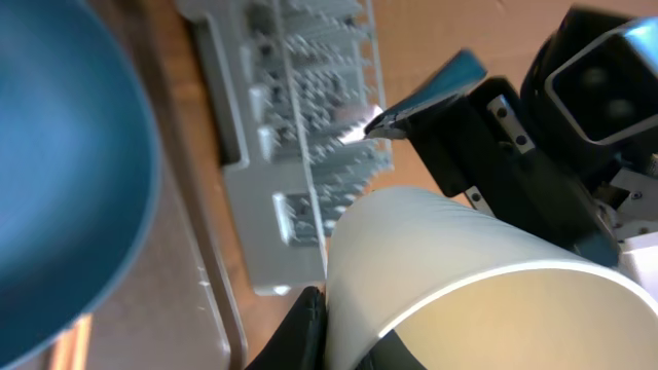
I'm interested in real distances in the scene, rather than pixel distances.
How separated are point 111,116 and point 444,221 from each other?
21.6 centimetres

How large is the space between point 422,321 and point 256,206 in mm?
262

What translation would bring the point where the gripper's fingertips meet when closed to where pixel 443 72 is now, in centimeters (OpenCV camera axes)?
(5.8, -9.2, 7.6)

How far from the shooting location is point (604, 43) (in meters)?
0.144

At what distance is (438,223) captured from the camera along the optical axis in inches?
3.67

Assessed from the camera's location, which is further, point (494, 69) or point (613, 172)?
point (494, 69)

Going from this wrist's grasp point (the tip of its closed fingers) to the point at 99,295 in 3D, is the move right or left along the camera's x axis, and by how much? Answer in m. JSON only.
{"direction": "left", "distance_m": 0.124}

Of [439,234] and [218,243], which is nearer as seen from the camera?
[439,234]

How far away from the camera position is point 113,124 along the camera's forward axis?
0.213 meters

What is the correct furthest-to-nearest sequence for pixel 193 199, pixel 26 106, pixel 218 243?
pixel 218 243 → pixel 193 199 → pixel 26 106

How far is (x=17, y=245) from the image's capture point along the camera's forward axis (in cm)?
18.4

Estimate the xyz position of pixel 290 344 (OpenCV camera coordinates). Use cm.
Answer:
(-0.8, 3.1, 6.5)

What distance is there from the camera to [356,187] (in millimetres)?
634

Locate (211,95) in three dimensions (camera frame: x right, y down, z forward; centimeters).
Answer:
(-12.6, -9.5, 34.8)

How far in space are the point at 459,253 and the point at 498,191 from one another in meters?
0.144

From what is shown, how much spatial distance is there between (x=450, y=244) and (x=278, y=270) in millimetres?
328

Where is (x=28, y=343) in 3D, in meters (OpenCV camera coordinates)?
(-0.140, 0.073, 0.153)

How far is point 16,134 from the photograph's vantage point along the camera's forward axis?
19.0cm

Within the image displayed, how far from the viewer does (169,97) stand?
296 millimetres

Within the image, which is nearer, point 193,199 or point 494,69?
point 193,199

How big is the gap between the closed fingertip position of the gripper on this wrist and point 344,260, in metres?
0.013

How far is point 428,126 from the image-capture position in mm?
214

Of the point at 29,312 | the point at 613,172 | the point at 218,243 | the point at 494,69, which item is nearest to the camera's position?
the point at 29,312

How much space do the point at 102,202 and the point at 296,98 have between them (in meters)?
0.183

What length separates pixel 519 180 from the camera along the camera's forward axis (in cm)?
18.9

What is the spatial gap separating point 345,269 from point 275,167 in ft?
0.866

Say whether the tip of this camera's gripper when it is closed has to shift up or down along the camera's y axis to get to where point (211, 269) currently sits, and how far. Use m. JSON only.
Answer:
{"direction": "down", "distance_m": 0.051}
